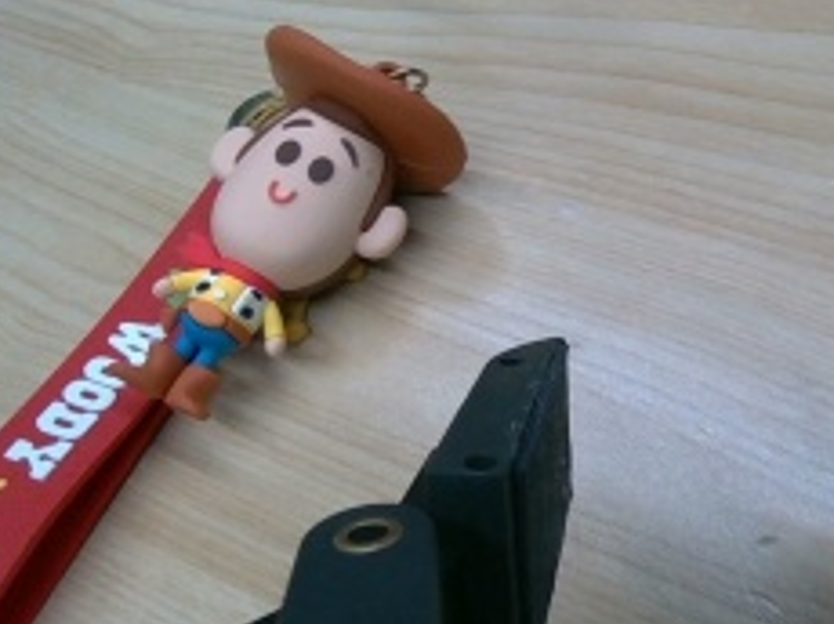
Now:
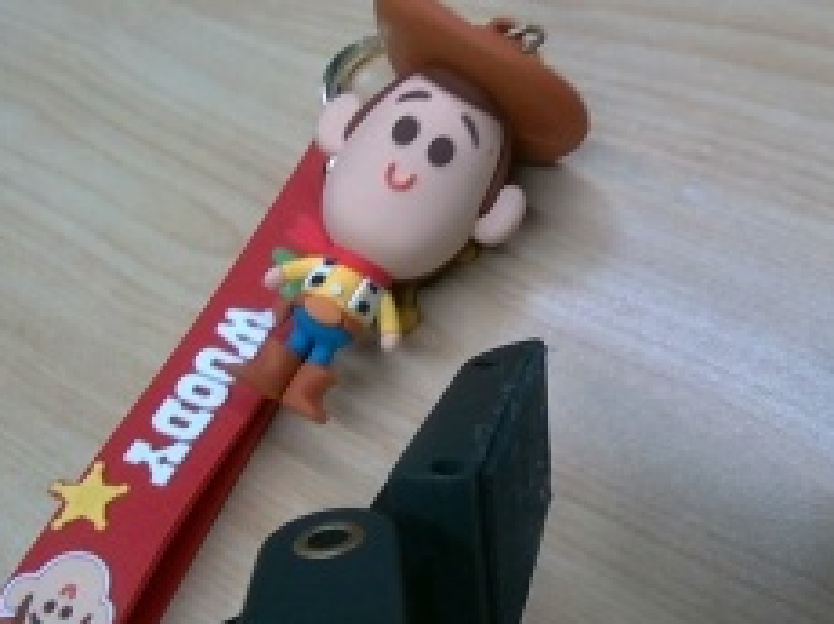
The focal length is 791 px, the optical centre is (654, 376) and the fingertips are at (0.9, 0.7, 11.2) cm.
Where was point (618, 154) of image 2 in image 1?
[500, 183]
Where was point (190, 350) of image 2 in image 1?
[80, 359]
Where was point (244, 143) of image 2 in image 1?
[158, 188]
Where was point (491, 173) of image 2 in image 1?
[372, 193]
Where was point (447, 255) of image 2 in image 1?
[332, 267]
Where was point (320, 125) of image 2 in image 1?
[214, 154]
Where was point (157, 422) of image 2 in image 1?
[41, 423]
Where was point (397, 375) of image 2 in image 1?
[285, 382]
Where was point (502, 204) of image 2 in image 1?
[383, 222]
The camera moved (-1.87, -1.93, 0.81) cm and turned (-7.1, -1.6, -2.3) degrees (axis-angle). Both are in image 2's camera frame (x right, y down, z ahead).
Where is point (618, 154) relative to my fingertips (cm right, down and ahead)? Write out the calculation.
In image 1: (500, 183)
Lens distortion: small
With the camera's turn undone = (500, 183) rotated by (7.1, 1.6, 2.3) degrees = (527, 71)
Shift in x = 527 − 618 = -91 px
Pixels from centre = 527 − 654 = -127 px
Depth = (focal length × move right − pixels from centre × move ahead) / shift = (791 × (-1.87) − (-127) × 0.81) / (-91) = (-1479.17 − (-102.87)) / (-91) = -1376.3 / (-91) = 15.1 cm
Right of the camera = (x − centre x) × depth / focal length = (618 − 654) × 15.1 / 791 = -0.7 cm
Down from the camera = (y − centre y) × depth / focal length = (154 − 376) × 15.1 / 791 = -4.2 cm
From the fingertips = (right, down, depth) − fingertips = (-0.7, -4.2, 15.1) − (0.9, 0.7, 11.2) = (-1.6, -4.9, 3.9) cm
Between the fingers? no
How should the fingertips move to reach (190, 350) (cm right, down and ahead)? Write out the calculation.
In image 1: (80, 359)
Lens distortion: small
With the camera's turn undone = (80, 359) rotated by (7.1, 1.6, 2.3) degrees = (110, 239)
Shift in y = 239 − 350 = -111 px
Pixels from centre = 239 − 376 = -137 px
Depth = (focal length × move down − pixels from centre × move ahead) / shift = (791 × (-1.93) − (-137) × 0.81) / (-111) = (-1526.63 − (-110.97)) / (-111) = -1415.66 / (-111) = 12.8 cm
Right of the camera = (x − centre x) × depth / focal length = (190 − 654) × 12.8 / 791 = -7.5 cm
Down from the camera = (y − centre y) × depth / focal length = (350 − 376) × 12.8 / 791 = -0.4 cm
From the fingertips = (right, down, depth) − fingertips = (-7.5, -0.4, 12.8) − (0.9, 0.7, 11.2) = (-8.4, -1.1, 1.6) cm
Between the fingers? no
